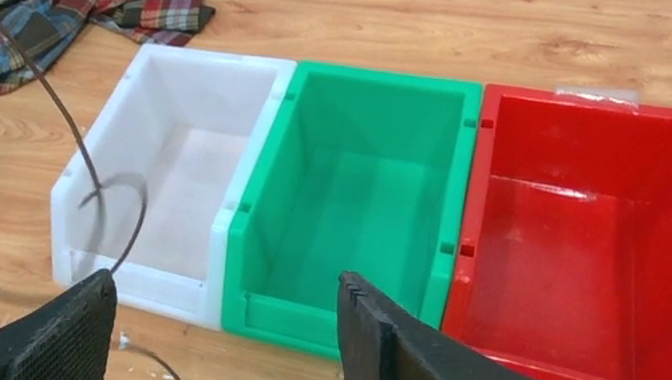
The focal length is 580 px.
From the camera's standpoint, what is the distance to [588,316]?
0.367 metres

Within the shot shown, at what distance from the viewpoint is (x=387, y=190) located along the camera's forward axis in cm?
42.5

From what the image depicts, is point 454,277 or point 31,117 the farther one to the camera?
point 31,117

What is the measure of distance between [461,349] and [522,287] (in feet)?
0.979

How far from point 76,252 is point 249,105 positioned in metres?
0.164

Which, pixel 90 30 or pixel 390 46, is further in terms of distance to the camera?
pixel 90 30

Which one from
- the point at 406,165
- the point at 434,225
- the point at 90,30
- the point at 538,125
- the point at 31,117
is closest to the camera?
the point at 434,225

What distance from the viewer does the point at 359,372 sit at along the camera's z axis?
12.4 centimetres

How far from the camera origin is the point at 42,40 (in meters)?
0.515

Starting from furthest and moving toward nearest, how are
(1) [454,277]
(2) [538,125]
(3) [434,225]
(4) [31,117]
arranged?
(4) [31,117], (2) [538,125], (3) [434,225], (1) [454,277]

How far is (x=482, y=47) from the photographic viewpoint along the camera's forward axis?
51.2cm

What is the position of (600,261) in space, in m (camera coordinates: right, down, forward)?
(0.165, 0.046, 0.388)

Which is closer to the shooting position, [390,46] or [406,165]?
[406,165]

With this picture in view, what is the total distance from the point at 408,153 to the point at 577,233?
0.122 m

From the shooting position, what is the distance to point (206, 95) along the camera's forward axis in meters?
0.431

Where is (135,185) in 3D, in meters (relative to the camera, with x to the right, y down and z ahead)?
(-0.152, -0.004, 0.422)

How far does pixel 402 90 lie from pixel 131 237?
216 millimetres

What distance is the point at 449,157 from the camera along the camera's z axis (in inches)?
14.68

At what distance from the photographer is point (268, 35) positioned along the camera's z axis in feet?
1.753

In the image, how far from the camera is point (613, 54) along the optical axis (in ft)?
1.642

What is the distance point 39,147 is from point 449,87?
0.337 metres

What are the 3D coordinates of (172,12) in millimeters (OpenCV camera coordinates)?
(-157, -170, 540)

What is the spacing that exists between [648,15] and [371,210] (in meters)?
0.303
